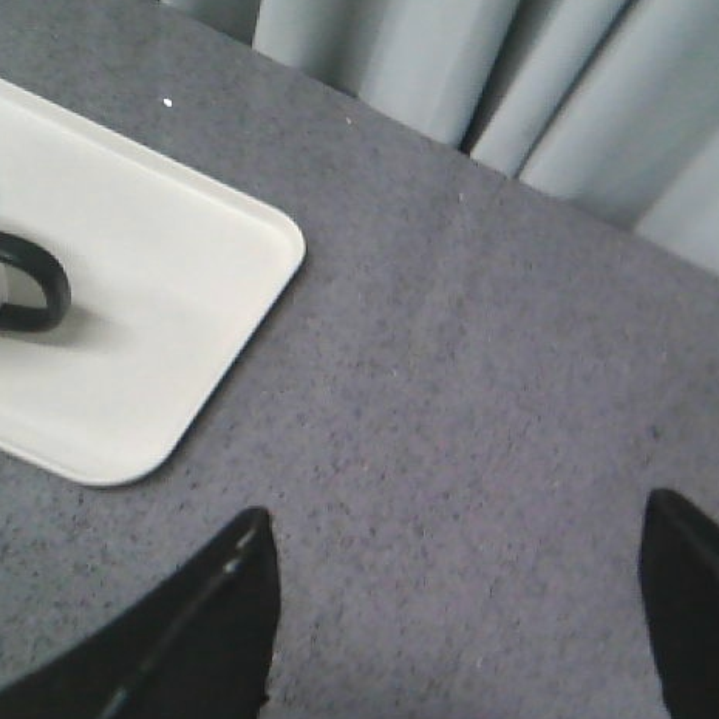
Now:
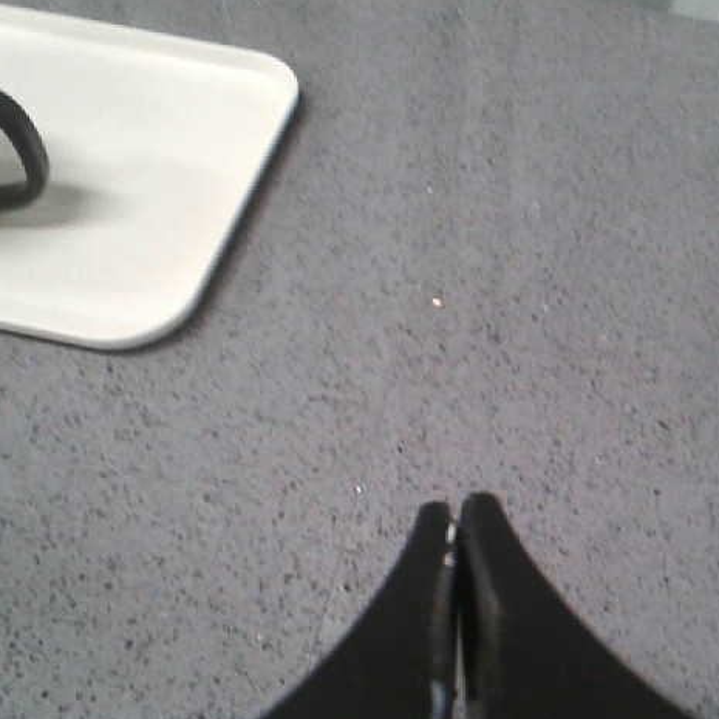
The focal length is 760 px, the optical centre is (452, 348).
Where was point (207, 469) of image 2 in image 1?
hidden
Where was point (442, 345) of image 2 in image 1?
[374, 529]
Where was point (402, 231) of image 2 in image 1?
[363, 409]
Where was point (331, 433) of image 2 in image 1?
hidden
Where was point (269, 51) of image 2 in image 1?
[286, 201]
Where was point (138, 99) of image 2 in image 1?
[159, 227]
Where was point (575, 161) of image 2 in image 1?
[523, 369]
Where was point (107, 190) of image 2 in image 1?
[114, 317]
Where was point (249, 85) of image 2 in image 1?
[260, 234]
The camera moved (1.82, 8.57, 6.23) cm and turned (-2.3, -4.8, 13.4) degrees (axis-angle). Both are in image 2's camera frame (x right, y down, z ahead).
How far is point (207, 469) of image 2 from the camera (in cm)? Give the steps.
Same point in image 1: hidden, so can't triangulate
Depth by eye ≈ 30.2 cm
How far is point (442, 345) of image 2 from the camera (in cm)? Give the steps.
Same point in image 1: (374, 529)
Lens distortion: small
With the camera's turn undone = (374, 529) rotated by (2.3, 4.8, -13.4) degrees = (478, 502)
Disparity in y = 502 − 345 = 157 px
Pixels from centre = 502 − 348 = 154 px
Depth = (focal length × move down − pixels from centre × move ahead) ÷ disparity = (760 × 8.57 − 154 × 6.23) ÷ 157 = (6513.2 − 959.42) ÷ 157 = 5553.78 ÷ 157 = 35.4 cm
